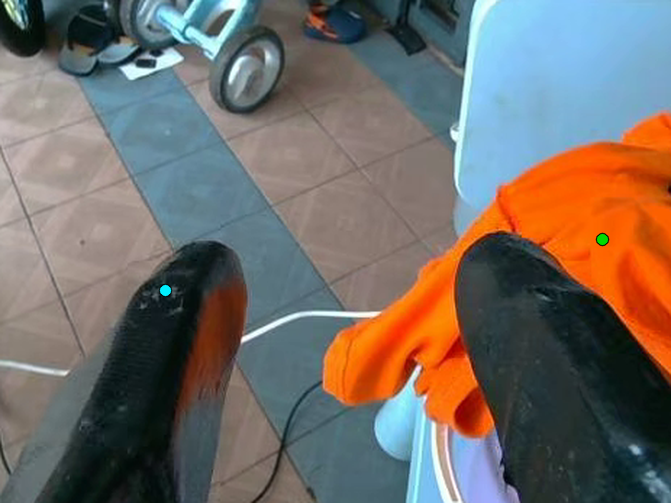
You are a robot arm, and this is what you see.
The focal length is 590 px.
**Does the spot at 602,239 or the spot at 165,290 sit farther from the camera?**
spot at 602,239

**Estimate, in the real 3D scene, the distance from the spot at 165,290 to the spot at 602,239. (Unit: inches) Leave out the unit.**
7.2

